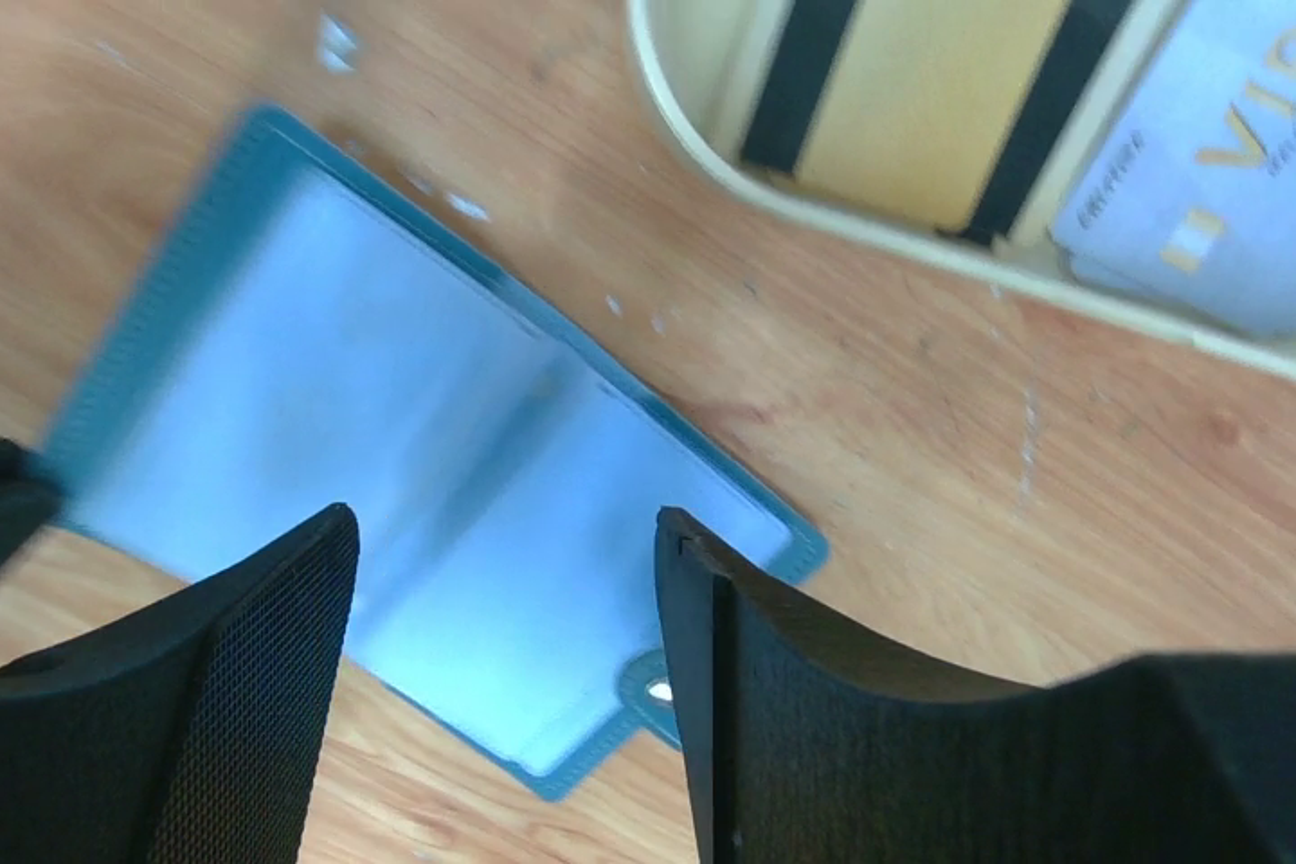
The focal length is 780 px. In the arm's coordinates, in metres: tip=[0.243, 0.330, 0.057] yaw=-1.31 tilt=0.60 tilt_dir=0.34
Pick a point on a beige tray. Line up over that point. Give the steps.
Beige tray: at (699, 40)
Where the gripper would land: (517, 480)
Offset right in the picture: about 0.036 m
Offset up in the picture: about 0.093 m
Picture right, in the arm's axes = (cos(yaw), sin(yaw)) = (cos(-1.31), sin(-1.31)) = (0.258, -0.966)
Picture up, in the arm's axes = (-sin(yaw), cos(yaw)) = (0.966, 0.258)
Move = offset right * picture right + offset up * picture up = 0.036 * (0.258, -0.966) + 0.093 * (0.966, 0.258) = (0.099, -0.011) m
Target = tip + move = (0.243, 0.330) + (0.099, -0.011) = (0.342, 0.319) m
Length of the move = sqrt(0.099^2 + (-0.011)^2) = 0.100 m
Lined up already (within 0.02 m)? 0.100 >= 0.02, so no
